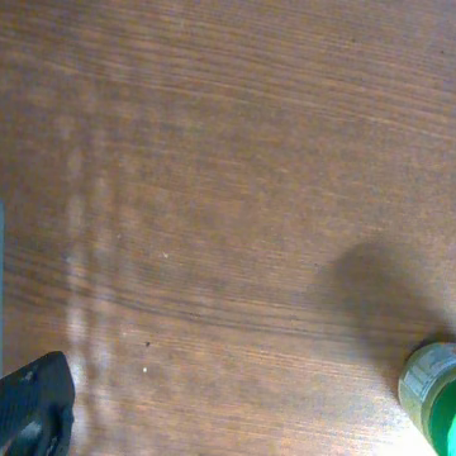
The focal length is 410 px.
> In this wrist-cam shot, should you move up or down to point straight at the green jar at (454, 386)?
Down.
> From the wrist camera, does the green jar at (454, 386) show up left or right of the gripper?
Right.
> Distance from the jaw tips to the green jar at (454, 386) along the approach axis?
0.102 meters.
